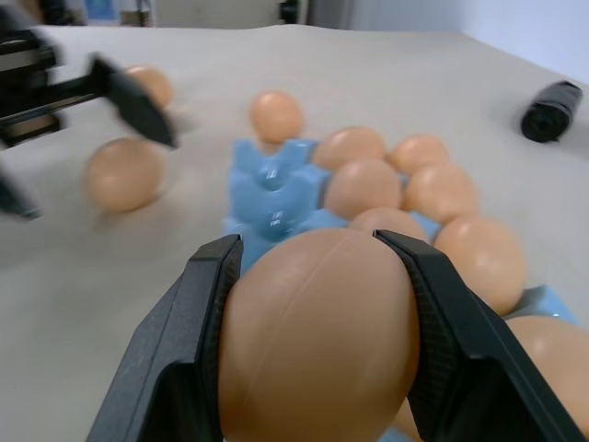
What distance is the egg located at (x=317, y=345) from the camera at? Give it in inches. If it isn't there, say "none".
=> 2.5 in.
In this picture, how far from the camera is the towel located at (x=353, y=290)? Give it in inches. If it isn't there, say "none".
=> none
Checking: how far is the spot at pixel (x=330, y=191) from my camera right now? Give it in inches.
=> 7.9 in.
